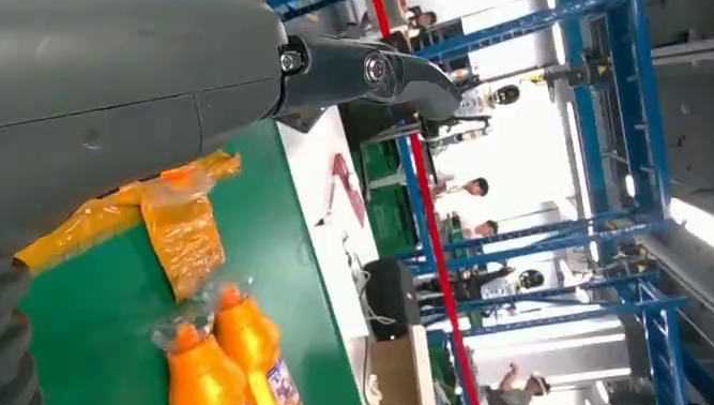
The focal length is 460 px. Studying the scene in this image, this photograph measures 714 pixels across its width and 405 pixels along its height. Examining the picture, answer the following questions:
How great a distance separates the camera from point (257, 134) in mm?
777

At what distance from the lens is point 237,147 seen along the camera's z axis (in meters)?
0.69

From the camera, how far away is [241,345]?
48.8cm

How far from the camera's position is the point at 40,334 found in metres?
0.33
